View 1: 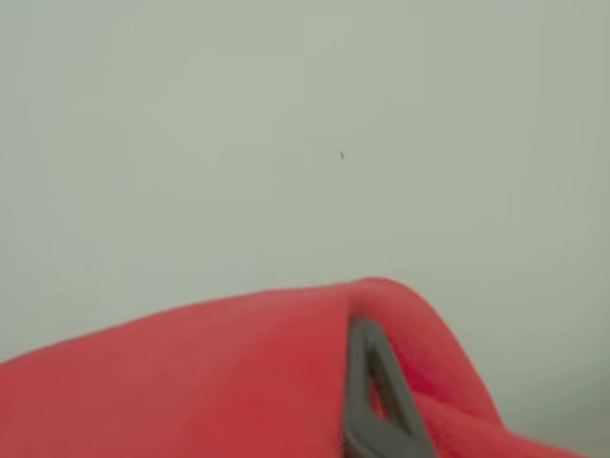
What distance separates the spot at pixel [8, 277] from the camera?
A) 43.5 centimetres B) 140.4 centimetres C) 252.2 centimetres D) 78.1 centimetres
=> A
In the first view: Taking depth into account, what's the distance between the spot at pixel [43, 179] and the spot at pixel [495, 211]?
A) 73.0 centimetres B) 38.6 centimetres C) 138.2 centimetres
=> B
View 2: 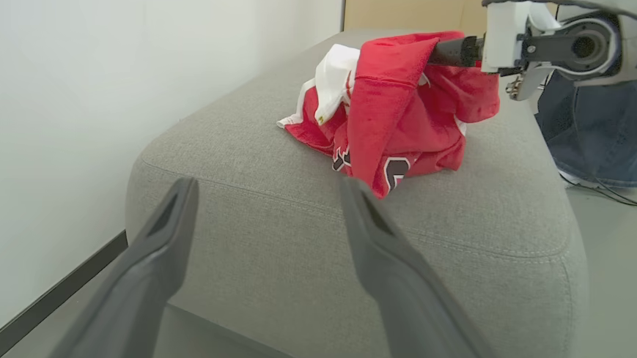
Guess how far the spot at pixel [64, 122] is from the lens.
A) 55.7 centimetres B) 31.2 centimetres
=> A
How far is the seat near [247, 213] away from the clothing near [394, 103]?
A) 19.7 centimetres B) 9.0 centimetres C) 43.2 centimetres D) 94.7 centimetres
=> A
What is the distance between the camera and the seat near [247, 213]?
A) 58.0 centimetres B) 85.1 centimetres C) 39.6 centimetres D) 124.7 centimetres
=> C
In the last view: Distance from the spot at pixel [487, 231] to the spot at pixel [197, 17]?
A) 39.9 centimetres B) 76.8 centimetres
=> B
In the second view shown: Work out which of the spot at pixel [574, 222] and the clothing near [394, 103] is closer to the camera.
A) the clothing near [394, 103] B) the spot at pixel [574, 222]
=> A
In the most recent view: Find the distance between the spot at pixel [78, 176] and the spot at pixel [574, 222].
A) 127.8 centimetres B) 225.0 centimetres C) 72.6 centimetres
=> C
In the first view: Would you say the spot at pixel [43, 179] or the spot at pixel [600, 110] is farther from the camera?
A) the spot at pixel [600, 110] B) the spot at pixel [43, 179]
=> A
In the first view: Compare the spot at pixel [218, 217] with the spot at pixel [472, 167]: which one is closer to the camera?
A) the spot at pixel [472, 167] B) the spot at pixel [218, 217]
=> B
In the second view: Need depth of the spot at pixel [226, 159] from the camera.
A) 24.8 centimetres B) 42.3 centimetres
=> B
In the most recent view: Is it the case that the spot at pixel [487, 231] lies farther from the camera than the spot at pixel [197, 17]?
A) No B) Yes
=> A
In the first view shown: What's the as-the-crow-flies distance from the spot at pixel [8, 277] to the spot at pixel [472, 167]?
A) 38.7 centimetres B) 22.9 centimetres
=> A
